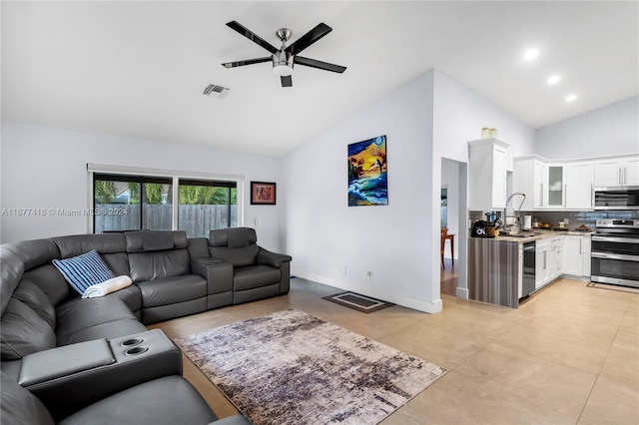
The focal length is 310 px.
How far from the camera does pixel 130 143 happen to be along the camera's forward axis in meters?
4.79

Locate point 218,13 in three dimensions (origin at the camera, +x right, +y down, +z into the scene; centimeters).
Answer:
(-89, -175, 270)

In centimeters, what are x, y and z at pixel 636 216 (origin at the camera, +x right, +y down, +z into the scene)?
(546, 8, 530)

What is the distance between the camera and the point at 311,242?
19.2 ft

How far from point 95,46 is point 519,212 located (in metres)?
7.17

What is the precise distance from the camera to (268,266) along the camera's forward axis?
489 centimetres

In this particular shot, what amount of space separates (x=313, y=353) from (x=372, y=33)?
322 centimetres

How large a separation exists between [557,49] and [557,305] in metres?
3.31

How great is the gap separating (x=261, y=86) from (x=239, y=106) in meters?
0.60

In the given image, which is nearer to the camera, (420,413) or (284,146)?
(420,413)

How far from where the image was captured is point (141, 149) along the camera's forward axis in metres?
4.90

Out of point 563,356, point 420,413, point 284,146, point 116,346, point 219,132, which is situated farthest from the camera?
point 284,146

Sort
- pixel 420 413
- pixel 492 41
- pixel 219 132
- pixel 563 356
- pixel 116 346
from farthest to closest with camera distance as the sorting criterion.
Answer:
pixel 219 132, pixel 492 41, pixel 563 356, pixel 420 413, pixel 116 346

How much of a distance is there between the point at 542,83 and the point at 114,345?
5875 mm

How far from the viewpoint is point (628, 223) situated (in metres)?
5.18

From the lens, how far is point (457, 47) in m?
3.48

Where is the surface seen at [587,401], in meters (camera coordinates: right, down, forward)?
(1.87, 1.32, 2.15)

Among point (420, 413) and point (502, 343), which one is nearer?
point (420, 413)

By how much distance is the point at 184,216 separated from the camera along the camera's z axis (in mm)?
5516

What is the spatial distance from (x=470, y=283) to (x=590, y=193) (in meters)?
3.26

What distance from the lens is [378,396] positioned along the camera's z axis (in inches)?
86.1

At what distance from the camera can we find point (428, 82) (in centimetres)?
391

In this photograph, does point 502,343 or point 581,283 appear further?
point 581,283
